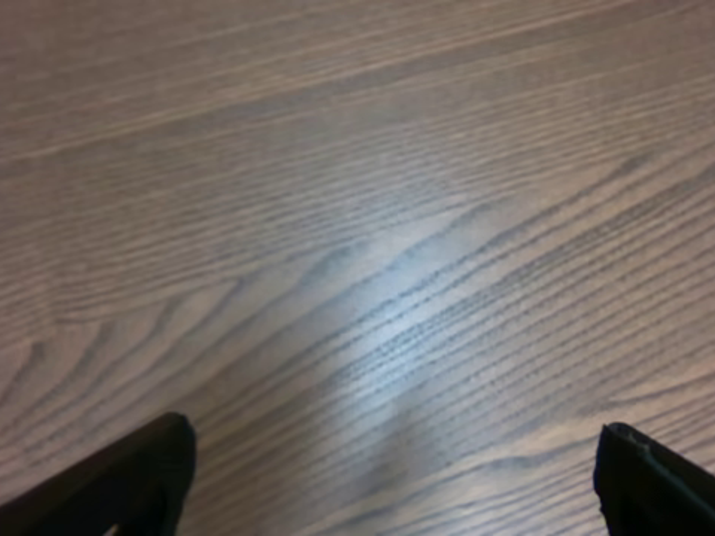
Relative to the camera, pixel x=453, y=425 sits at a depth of 9.2 inches.
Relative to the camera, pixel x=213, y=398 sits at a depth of 9.2 inches.
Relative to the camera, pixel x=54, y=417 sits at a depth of 9.0 inches.
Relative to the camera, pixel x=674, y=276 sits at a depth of 10.1 inches.
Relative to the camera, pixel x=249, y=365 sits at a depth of 9.3 inches.
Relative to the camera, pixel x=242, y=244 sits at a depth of 9.8 inches.
